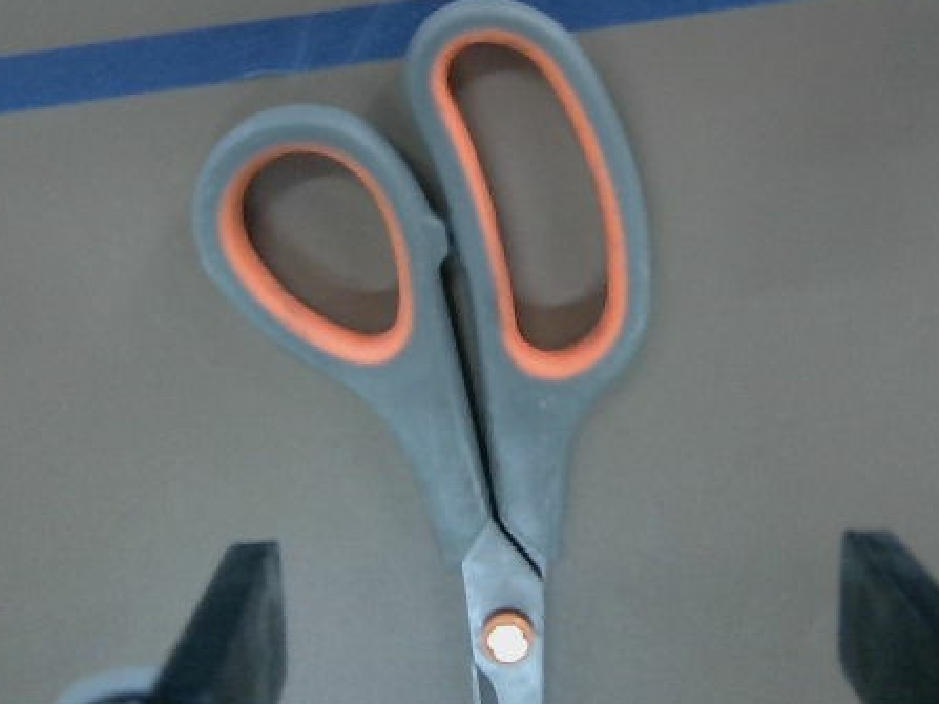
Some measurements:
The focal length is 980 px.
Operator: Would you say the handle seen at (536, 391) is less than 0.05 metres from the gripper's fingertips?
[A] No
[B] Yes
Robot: [B] Yes
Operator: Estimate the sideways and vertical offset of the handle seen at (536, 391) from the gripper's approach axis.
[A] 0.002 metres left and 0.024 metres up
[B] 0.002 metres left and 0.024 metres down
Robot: [A] 0.002 metres left and 0.024 metres up
